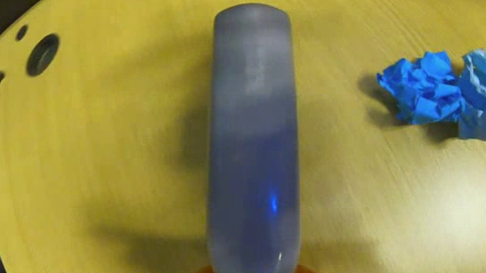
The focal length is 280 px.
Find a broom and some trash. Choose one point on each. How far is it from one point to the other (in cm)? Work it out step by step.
Broom: at (254, 148), depth ≈ 10.0 cm
Trash: at (446, 92), depth ≈ 11.8 cm
Gap in the image plane ≈ 10.0 cm
Depth gap = 11.8 - 10.0 = 1.8 cm
Total distance = √(gap in the image plane² + depth gap²) = √(10.0² + 1.8²) = 10.2 cm
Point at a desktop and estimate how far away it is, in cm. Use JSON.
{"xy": [115, 165], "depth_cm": 16.7}
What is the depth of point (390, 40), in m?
0.155
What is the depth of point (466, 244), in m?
0.116
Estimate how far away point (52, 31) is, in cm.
22.5
